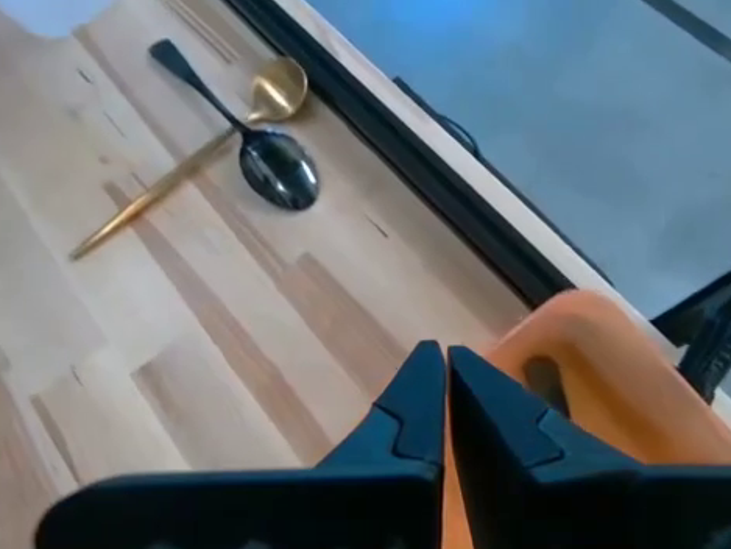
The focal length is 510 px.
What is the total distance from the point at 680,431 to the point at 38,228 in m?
0.35

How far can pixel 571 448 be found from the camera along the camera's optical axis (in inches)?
2.39

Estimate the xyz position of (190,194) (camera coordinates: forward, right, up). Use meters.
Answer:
(0.315, -0.104, 0.048)

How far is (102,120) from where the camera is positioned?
1.119 ft

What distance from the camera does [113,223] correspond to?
0.31 metres

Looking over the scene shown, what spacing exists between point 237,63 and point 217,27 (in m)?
0.04

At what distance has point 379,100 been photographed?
310 mm

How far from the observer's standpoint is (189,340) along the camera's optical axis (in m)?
0.28

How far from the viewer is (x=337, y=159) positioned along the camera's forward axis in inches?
12.41

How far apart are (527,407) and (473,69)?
4.923ft

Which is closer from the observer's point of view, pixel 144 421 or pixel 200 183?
pixel 144 421

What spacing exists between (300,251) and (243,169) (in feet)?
0.21

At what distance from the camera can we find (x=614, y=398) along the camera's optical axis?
23.7 cm

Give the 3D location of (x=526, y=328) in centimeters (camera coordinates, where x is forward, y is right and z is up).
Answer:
(20.3, 6.6, -2.2)

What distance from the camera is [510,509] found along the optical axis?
63mm

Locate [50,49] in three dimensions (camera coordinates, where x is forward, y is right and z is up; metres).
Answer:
(0.367, -0.217, 0.156)

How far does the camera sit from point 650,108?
133.0 centimetres

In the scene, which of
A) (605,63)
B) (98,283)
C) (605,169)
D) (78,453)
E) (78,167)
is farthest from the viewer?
(605,63)

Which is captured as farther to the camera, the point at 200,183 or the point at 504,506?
the point at 200,183

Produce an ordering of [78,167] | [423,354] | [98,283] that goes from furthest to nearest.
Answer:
1. [78,167]
2. [98,283]
3. [423,354]

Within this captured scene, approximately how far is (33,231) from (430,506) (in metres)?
0.34

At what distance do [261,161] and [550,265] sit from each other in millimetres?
178

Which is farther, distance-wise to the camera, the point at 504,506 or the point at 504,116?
the point at 504,116
